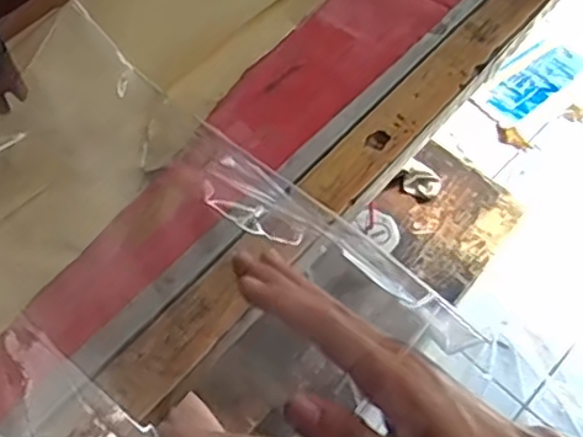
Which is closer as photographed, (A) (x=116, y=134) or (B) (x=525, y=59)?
(A) (x=116, y=134)

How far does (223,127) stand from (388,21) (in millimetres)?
147

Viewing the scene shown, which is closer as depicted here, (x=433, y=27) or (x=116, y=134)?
(x=116, y=134)

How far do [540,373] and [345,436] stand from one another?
3.395ft

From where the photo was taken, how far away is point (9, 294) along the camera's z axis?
39.7cm

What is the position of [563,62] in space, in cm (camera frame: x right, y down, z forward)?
(59.0, -34.5, 158.0)

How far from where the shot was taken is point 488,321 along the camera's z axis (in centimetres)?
132.2

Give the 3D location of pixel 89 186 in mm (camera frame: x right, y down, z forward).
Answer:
(-124, -20, 428)

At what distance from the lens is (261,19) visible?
50.2 centimetres

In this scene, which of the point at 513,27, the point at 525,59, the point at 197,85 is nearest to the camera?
the point at 197,85

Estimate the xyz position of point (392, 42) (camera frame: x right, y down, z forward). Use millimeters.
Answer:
(71, -125, 498)

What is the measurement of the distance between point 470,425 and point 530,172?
4.080ft

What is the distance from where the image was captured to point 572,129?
1534mm

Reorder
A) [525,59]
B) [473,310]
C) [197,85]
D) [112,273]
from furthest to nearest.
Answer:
[525,59] > [473,310] > [197,85] > [112,273]

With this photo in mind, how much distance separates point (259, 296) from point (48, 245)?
0.15m

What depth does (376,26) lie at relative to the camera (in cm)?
50.1

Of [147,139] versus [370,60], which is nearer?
[147,139]

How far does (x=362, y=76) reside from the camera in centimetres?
49.0

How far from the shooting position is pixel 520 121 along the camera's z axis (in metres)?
1.48

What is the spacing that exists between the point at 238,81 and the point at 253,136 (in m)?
0.04

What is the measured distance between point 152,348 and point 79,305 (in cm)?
4.9

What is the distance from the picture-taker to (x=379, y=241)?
123.2 centimetres

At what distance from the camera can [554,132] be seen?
4.964 ft
